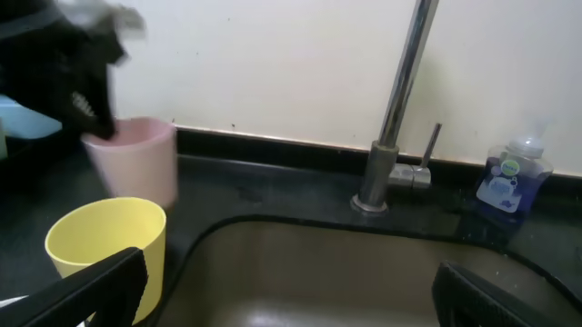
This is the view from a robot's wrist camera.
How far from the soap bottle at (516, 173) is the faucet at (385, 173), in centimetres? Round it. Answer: 20
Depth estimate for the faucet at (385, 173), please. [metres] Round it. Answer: 0.40
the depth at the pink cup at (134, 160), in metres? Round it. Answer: 0.27
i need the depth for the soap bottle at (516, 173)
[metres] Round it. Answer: 0.42
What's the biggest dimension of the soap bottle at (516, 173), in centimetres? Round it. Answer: 13
